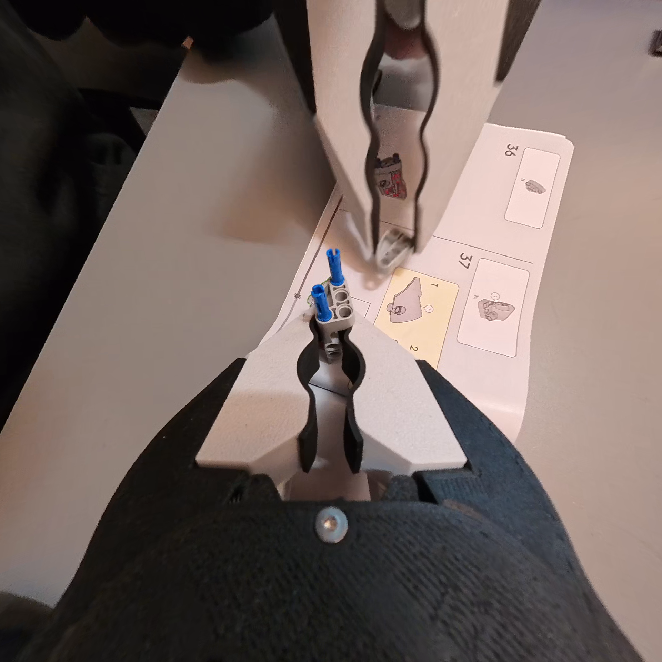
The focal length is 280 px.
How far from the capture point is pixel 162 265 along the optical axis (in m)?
0.178

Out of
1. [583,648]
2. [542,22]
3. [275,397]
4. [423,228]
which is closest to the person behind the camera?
[583,648]

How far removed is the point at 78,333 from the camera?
0.170 metres

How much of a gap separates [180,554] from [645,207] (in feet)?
0.824

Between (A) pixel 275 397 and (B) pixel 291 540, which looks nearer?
(B) pixel 291 540

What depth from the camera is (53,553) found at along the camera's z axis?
13.8 cm

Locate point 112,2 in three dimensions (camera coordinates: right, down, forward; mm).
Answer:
(-155, -233, 197)

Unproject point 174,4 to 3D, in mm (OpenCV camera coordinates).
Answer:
(-109, -227, 193)

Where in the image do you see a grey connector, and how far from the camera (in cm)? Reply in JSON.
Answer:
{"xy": [337, 311], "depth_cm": 11.0}

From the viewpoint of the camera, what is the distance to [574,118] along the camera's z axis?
0.575ft

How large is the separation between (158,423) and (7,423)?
3.61 inches

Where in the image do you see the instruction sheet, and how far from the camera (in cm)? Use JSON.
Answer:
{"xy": [501, 250], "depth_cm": 15.7}

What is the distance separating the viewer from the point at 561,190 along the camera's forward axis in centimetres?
16.3

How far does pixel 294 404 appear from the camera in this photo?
0.078 meters

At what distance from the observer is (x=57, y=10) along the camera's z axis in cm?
21.1

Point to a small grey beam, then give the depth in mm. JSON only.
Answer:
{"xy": [390, 247], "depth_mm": 144}

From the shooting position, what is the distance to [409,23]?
0.132 metres

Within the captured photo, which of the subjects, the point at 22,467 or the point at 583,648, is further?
the point at 22,467

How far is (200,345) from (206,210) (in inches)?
3.66

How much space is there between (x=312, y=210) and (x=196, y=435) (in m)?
0.151

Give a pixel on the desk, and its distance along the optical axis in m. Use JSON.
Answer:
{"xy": [179, 286], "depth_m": 0.172}
